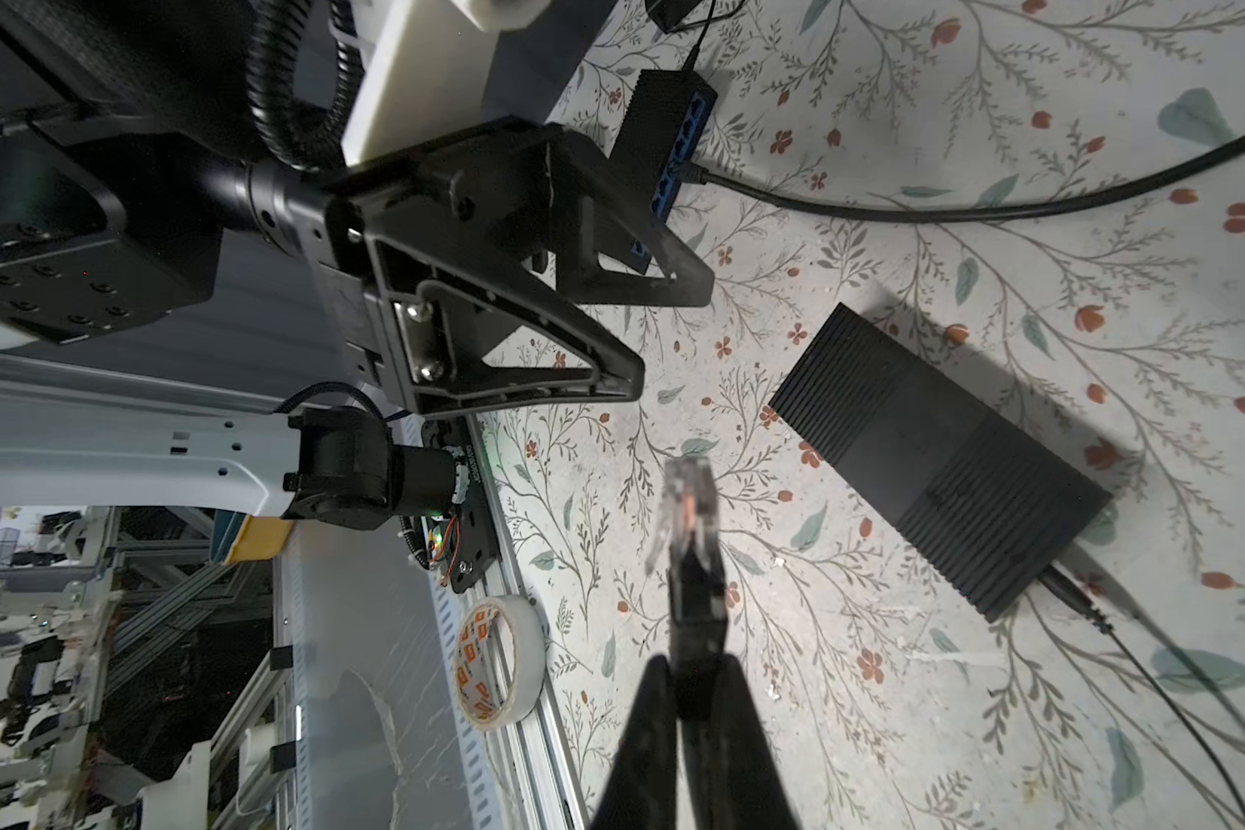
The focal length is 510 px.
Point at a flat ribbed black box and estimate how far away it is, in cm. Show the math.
Position in the image: (939, 462)
Edge pixels: (877, 512), (977, 399)
Apparent size = sqrt((977 - 877)^2 + (512 - 399)^2) = 151 px
Actual size: about 6.5 cm
Distance = focal length * actual size / apparent size = 510 * 6.5 / 151 = 22.0 cm
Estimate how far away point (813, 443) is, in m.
0.263
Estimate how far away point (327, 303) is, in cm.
15.8
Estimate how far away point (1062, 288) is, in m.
0.229
